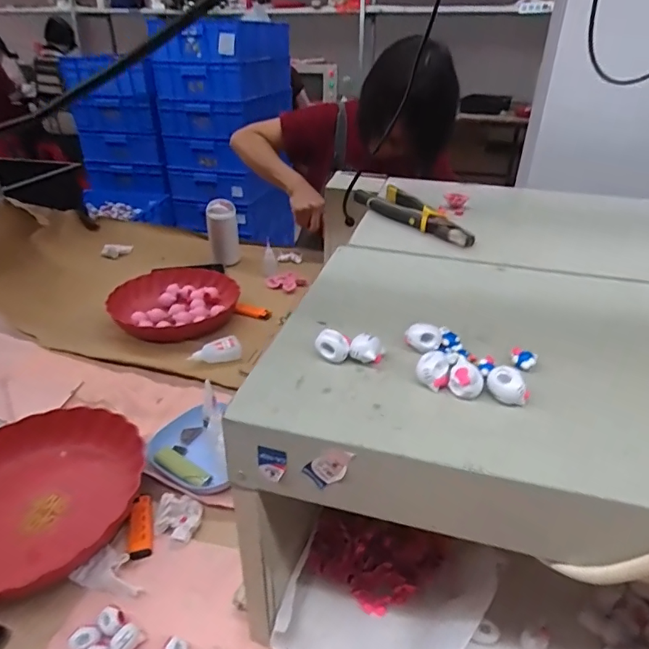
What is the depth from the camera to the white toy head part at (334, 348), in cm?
35.1
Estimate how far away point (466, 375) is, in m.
0.314
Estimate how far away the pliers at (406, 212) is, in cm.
62.0
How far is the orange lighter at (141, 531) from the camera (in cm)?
53.6
